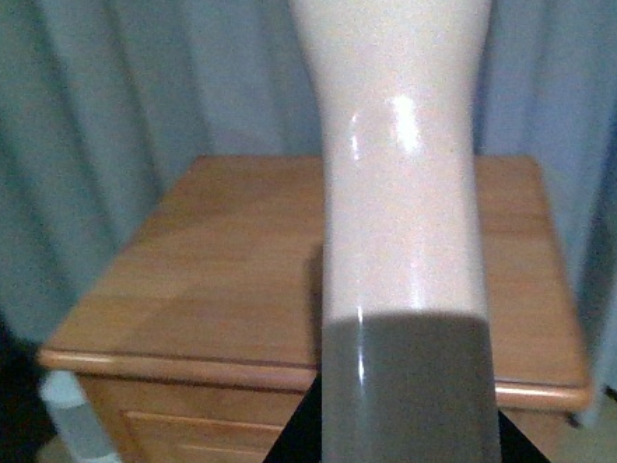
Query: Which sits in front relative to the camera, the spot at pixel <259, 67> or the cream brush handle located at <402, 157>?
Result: The cream brush handle located at <402, 157>
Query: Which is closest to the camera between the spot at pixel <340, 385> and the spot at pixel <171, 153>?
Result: The spot at pixel <340, 385>
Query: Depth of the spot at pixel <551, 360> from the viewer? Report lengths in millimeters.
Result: Approximately 407 mm
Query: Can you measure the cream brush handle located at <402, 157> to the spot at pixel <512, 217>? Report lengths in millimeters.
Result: Approximately 532 mm
